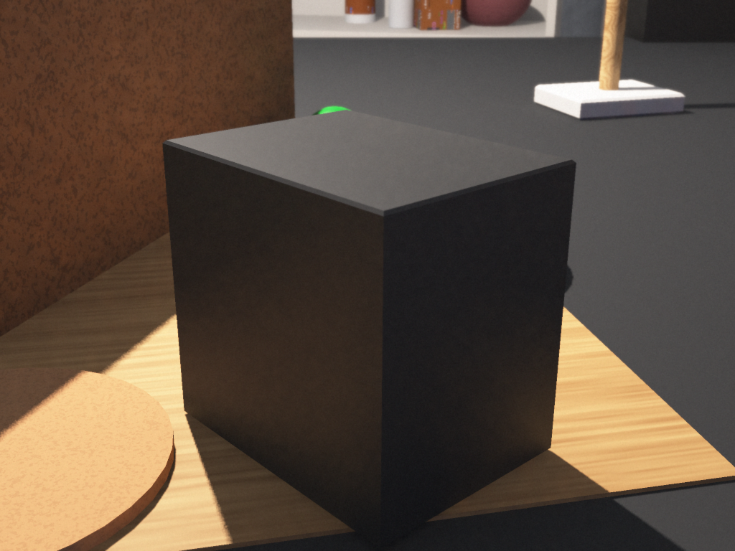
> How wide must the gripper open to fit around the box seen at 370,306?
Width-wise, the box seen at 370,306 comes in at 10.4 cm.
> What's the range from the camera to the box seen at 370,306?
The box seen at 370,306 lies at roughly 18.7 cm from the camera.
